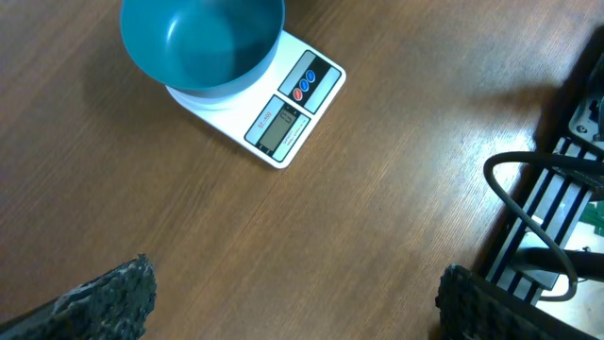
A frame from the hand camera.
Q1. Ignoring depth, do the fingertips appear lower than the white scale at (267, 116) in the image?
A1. yes

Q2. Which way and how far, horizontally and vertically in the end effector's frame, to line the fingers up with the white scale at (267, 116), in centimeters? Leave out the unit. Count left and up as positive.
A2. 4.3, -3.4

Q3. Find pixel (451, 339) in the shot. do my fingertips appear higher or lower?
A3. higher

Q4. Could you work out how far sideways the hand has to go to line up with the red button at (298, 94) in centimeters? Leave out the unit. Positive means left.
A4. 0.5

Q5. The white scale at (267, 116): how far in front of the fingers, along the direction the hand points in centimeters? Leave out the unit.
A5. 29.6

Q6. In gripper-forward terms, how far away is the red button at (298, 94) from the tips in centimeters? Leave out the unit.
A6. 31.4

